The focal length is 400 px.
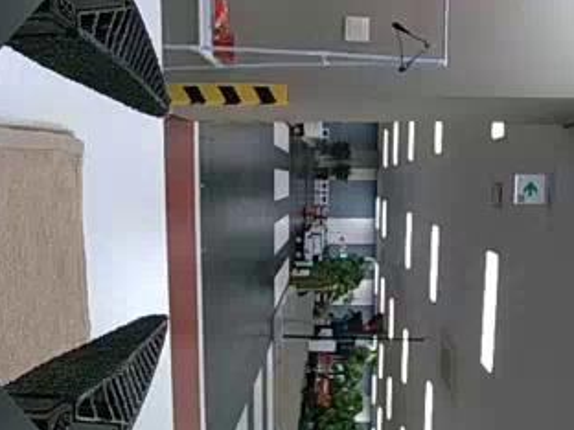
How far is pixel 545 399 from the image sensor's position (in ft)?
9.41

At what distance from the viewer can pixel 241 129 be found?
4.63 metres

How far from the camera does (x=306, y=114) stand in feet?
8.44

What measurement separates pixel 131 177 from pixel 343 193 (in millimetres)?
10965

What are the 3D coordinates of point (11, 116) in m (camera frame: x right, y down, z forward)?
(-0.229, -0.083, 0.356)

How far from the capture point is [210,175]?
355.1 centimetres

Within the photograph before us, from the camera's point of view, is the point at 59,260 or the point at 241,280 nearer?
the point at 59,260

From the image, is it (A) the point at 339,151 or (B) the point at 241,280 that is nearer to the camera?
(B) the point at 241,280

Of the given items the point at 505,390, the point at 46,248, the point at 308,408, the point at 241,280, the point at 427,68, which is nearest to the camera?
the point at 46,248

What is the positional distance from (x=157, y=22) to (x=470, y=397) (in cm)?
528.4

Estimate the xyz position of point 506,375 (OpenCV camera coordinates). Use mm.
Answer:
(2096, 1539, 3589)

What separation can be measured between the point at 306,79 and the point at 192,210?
1.51m

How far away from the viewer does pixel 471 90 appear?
6.401 feet

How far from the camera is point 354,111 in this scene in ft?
7.87

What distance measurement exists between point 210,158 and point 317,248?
670.1cm

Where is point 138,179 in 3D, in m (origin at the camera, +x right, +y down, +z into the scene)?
(-0.201, -0.049, 0.567)

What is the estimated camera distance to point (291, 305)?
27.607ft

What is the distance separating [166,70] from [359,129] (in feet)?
30.93

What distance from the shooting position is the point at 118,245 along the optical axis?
1.716 ft

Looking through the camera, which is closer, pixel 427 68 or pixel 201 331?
pixel 427 68

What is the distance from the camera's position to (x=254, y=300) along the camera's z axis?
5364 millimetres

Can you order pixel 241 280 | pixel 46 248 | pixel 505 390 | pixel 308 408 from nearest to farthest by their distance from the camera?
1. pixel 46 248
2. pixel 505 390
3. pixel 241 280
4. pixel 308 408

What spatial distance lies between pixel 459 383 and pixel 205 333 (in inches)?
139.80
